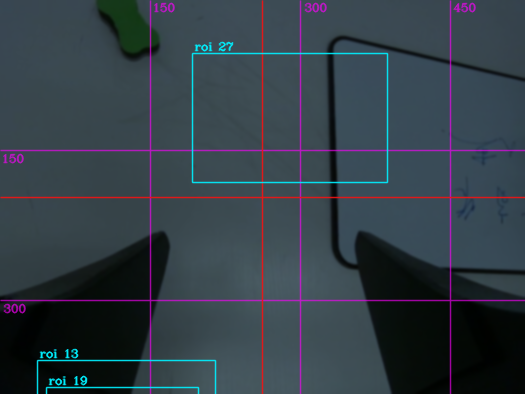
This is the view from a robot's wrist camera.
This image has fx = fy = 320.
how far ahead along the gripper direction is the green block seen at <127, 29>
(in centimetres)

~27.3 cm

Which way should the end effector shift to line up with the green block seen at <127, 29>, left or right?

Left

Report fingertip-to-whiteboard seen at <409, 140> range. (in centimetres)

~33.2 cm

